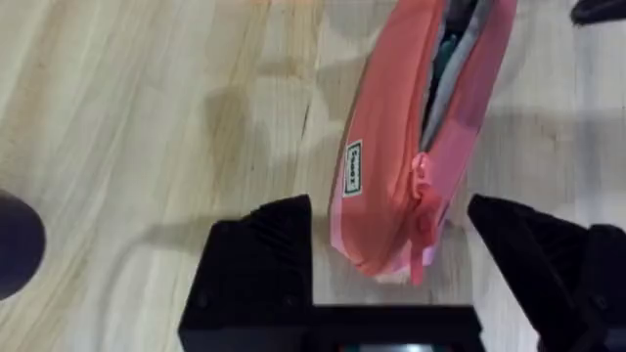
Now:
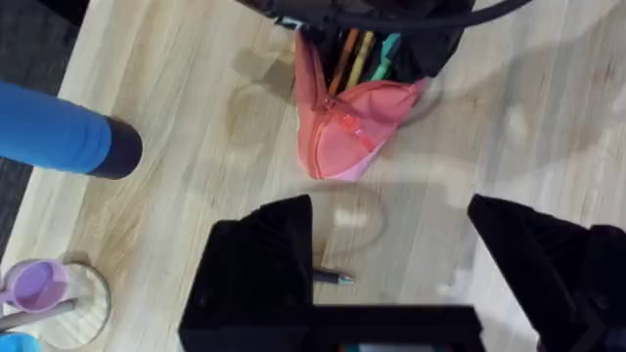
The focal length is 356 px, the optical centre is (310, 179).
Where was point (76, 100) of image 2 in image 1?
out of view
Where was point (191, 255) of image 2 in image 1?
out of view
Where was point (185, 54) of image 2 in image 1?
[122, 79]
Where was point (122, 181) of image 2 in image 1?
[4, 306]
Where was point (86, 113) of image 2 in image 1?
out of view
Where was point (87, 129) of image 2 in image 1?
out of view
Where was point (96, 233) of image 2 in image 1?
out of view
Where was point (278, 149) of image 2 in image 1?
hidden
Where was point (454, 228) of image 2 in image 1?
hidden
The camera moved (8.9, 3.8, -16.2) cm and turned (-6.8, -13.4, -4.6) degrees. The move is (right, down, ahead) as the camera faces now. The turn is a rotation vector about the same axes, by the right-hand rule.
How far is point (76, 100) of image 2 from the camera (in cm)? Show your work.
Match in image 1: out of view, so can't triangulate
Depth ≈ 48.2 cm
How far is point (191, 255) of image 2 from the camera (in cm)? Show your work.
Match in image 1: out of view, so can't triangulate
Depth ≈ 43.2 cm
